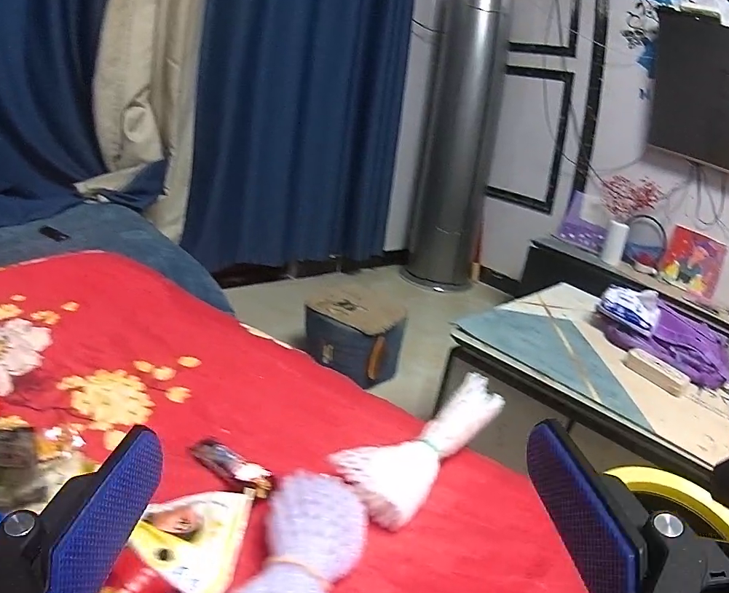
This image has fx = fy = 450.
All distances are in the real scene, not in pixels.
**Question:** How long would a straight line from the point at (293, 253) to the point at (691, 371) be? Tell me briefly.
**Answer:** Around 177.8 centimeters, point to point.

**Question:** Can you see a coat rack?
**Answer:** no

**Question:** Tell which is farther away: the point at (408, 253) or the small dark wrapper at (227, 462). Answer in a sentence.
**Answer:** That would be the point at (408, 253).

